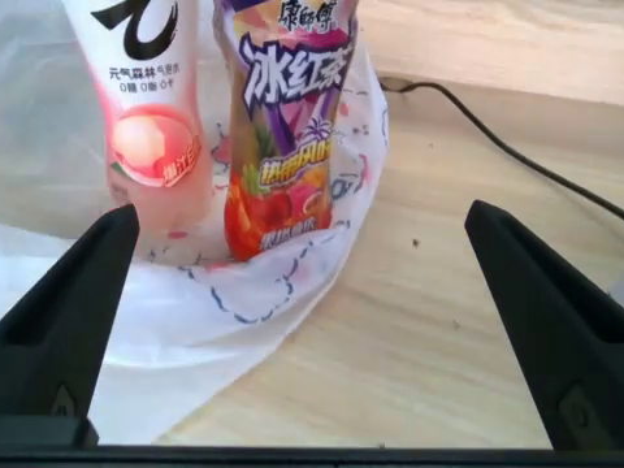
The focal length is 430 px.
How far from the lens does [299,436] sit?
179 mm

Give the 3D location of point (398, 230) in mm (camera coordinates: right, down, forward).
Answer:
(56, -2, 286)

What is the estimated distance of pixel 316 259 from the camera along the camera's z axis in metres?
0.20

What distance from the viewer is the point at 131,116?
0.20m

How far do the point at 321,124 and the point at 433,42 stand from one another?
1.210ft

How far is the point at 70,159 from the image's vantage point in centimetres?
27.3

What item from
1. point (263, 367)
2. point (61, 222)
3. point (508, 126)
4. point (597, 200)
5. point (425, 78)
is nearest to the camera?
point (263, 367)

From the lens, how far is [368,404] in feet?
0.63

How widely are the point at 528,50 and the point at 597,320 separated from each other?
1.504 ft

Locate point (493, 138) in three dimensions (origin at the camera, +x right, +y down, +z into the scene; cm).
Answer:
(15.8, -8.4, 38.8)

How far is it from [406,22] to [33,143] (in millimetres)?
392

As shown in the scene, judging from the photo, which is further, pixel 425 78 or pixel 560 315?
pixel 425 78

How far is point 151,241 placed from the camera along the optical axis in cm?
24.8

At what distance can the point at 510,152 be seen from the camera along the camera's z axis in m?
0.37

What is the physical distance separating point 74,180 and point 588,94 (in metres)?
0.50

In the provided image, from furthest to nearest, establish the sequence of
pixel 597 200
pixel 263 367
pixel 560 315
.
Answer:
pixel 597 200 > pixel 263 367 > pixel 560 315

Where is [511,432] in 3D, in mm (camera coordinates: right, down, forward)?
(86, 86, 191)

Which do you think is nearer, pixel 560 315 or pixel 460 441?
pixel 560 315

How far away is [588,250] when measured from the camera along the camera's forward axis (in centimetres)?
28.5

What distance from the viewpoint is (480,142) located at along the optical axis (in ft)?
1.27

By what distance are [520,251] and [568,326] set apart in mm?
24

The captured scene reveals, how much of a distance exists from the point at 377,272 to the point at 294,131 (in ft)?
0.38

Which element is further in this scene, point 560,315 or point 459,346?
point 459,346
